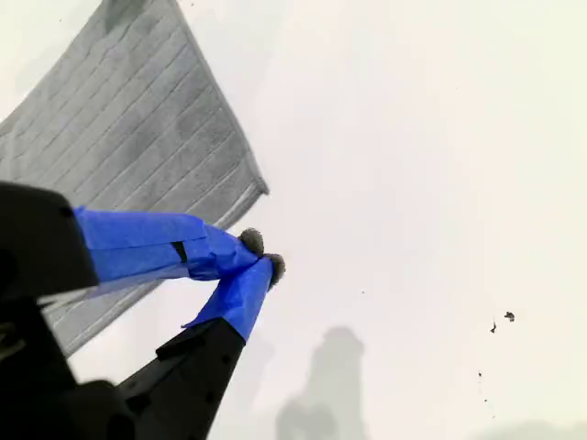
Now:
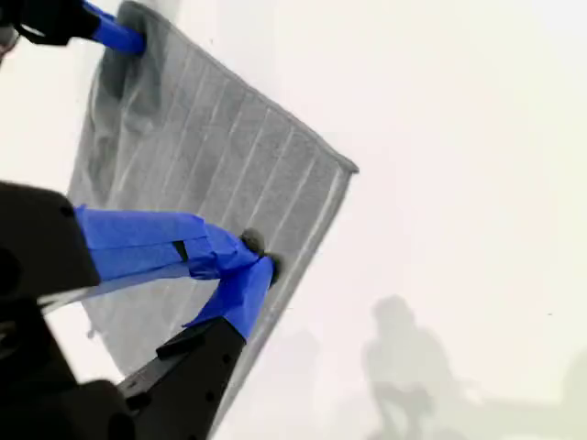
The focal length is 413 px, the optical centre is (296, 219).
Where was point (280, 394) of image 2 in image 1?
[139, 326]
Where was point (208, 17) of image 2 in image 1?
out of view
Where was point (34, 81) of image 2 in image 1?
out of view
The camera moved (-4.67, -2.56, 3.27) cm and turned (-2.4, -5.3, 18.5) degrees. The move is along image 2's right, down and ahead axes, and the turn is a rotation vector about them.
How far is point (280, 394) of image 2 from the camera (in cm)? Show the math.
Match in image 1: (139, 326)
Lens distortion: small
Without the rotation = (139, 326) rotated by (2.4, 5.3, -18.5) degrees = (220, 342)
Parallax in x = 220 - 280 = -60 px
Pixels from centre = 220 - 296 = -76 px
Depth = (focal length * move right - pixels from centre * move ahead) / parallax = (413 * (-4.67) - (-76) * 3.27) / (-60) = (-1928.71 - (-248.52)) / (-60) = -1680.19 / (-60) = 28.0 cm
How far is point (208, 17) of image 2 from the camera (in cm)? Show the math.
Match in image 1: out of view, so can't triangulate
Depth by eye ≈ 34.6 cm
